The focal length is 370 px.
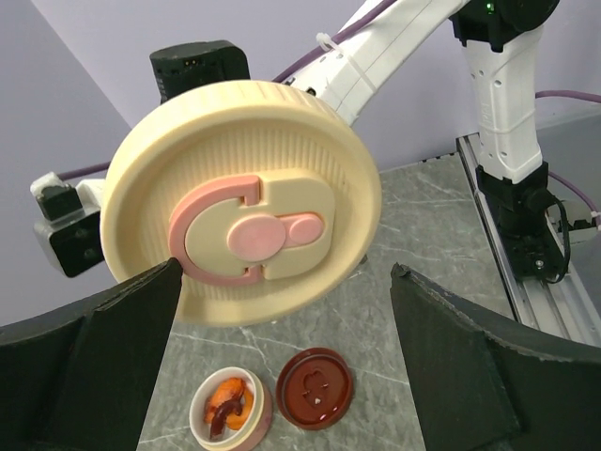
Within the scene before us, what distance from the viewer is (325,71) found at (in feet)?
1.027

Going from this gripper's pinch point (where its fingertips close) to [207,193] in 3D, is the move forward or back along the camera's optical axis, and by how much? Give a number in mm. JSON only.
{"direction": "back", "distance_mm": 18}

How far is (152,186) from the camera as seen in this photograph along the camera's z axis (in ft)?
0.416

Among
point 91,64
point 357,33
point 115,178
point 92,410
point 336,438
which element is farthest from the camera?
point 91,64

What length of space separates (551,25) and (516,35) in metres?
0.403

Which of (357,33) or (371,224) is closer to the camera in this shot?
(371,224)

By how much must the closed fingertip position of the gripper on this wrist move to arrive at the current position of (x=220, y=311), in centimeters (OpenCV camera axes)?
(-3.2, 2.2, 2.5)

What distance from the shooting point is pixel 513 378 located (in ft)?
0.209

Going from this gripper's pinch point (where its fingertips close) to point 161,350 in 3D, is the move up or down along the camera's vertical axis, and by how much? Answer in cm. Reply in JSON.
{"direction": "down", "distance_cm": 2.6}

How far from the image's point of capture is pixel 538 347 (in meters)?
0.069

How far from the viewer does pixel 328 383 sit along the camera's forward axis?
0.536m

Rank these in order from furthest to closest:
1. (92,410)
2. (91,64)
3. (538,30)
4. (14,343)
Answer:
(91,64), (538,30), (92,410), (14,343)

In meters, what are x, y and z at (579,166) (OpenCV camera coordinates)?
(0.491, -0.107, 0.636)

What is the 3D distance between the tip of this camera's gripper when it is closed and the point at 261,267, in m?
0.017

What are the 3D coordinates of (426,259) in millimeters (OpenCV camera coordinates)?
(218, 55, 628)

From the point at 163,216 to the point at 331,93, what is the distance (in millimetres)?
222

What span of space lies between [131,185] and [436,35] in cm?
71.4

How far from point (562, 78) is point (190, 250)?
2.741 ft

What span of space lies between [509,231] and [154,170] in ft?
1.912

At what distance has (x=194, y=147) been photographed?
0.405 feet

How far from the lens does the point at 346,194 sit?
15.4 centimetres

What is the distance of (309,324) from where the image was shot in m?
0.630

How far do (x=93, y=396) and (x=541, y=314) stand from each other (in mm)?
562

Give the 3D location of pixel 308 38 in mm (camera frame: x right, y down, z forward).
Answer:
(18, -360, 694)

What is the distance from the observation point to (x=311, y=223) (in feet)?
0.491

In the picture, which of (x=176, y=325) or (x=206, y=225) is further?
(x=176, y=325)

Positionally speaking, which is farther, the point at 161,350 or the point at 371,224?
the point at 371,224
